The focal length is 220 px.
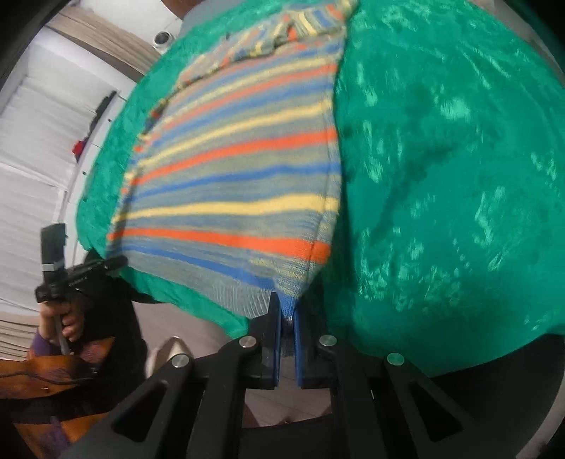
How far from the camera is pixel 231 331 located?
0.191m

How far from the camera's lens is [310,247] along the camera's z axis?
0.380ft

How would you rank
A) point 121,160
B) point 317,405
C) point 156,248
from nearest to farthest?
point 156,248 → point 121,160 → point 317,405

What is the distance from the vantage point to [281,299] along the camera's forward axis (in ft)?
0.346

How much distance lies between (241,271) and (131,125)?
0.610m

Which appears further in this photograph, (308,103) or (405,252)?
(308,103)

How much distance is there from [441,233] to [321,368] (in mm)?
95

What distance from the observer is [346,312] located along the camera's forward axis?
130 millimetres

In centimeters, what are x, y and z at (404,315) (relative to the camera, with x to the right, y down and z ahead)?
(7.0, 4.3, 10.8)

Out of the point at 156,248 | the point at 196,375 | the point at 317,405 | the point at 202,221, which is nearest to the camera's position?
the point at 196,375

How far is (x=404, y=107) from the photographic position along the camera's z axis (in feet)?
0.375

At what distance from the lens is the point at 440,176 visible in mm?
101

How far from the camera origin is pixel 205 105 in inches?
8.49

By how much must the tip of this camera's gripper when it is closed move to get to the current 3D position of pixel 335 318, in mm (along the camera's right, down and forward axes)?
(32, 14, 5)

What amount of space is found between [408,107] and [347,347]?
15.5 centimetres

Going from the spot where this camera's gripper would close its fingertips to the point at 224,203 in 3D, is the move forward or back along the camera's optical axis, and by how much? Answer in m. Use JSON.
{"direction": "forward", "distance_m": 0.038}

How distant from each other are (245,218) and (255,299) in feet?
0.190

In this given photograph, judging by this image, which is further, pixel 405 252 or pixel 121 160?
pixel 121 160

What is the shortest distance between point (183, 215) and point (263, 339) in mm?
160

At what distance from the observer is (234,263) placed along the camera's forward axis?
0.157m

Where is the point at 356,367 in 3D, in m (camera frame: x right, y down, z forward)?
(0.023, 0.041, 0.060)

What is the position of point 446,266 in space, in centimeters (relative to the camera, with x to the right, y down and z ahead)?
(8.9, 1.3, 9.5)

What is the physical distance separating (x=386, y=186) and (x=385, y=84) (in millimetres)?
94

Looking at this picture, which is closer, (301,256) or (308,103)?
(301,256)

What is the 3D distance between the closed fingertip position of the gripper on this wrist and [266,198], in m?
0.070

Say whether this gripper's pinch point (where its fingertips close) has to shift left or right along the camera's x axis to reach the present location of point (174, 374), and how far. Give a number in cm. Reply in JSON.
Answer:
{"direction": "left", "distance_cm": 3.7}

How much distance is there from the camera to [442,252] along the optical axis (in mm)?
97
